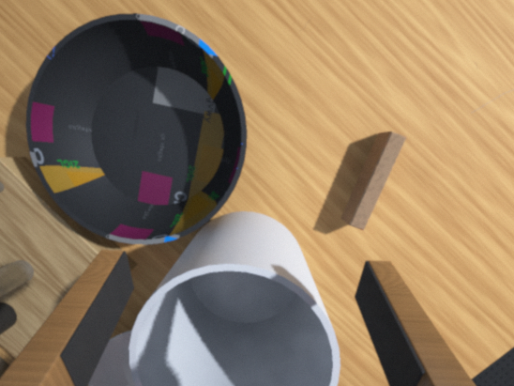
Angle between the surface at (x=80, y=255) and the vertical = 90 degrees
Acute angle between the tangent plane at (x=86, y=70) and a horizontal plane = 65 degrees
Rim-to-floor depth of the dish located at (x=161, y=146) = 1.5 in
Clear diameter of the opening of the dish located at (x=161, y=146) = 5.0 in
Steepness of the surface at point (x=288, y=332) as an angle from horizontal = 90 degrees
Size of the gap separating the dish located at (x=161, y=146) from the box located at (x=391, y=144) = 3.1 in
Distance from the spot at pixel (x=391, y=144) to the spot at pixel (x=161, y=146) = 6.1 in
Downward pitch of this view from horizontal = 81 degrees
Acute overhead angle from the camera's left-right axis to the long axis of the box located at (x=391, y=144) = 70 degrees
